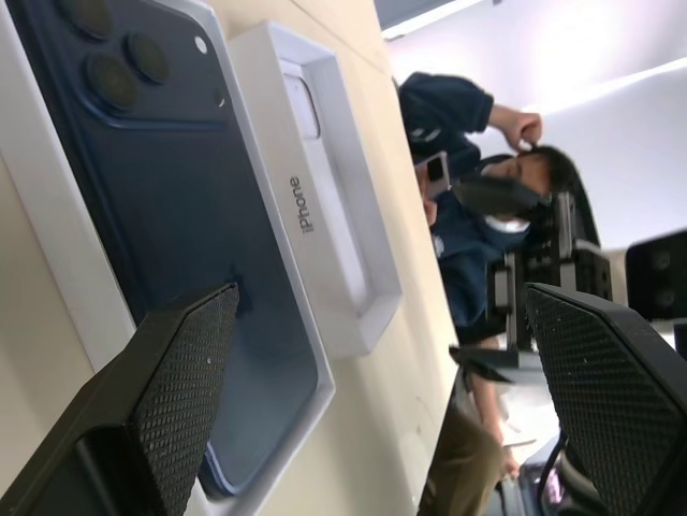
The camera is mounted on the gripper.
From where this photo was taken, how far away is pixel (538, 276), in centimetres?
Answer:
23.3 centimetres
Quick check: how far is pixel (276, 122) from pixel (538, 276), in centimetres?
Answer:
16.5 centimetres
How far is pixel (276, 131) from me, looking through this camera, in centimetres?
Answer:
22.1 centimetres
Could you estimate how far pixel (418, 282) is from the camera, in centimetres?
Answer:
49.6 centimetres
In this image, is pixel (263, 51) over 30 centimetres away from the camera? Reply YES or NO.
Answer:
NO
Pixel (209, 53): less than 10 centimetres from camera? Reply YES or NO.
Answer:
NO
